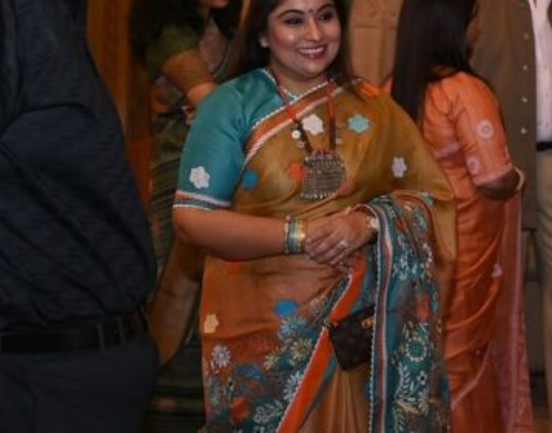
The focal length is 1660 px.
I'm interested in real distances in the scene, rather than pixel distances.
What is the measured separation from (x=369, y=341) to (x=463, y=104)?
118cm

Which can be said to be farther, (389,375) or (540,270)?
(540,270)

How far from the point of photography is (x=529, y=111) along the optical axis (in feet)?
17.9

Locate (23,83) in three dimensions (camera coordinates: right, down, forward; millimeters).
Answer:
(-316, -167, 2117)

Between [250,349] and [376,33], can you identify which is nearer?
[250,349]

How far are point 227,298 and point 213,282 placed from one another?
7cm

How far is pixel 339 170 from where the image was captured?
11.6 ft

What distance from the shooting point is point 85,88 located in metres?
2.18

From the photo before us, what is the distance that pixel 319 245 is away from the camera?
11.3 feet

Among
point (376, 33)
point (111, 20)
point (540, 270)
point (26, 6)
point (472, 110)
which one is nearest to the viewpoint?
point (26, 6)

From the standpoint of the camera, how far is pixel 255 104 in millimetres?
3575

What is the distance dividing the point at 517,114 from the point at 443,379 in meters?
2.02

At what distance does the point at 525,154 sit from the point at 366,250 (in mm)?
2052

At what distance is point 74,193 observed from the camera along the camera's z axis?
7.13 ft

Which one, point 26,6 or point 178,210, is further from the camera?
point 178,210

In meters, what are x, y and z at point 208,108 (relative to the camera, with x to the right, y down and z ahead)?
(-0.14, -0.23, 3.57)

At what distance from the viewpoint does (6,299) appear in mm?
2144

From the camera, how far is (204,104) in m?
3.59

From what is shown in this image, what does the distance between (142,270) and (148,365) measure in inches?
5.6

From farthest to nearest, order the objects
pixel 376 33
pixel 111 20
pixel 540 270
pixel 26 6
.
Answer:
1. pixel 111 20
2. pixel 376 33
3. pixel 540 270
4. pixel 26 6

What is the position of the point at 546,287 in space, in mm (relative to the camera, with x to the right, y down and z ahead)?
(897, 236, 5480)

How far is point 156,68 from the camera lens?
16.8ft

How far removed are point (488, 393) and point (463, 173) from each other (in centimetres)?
62
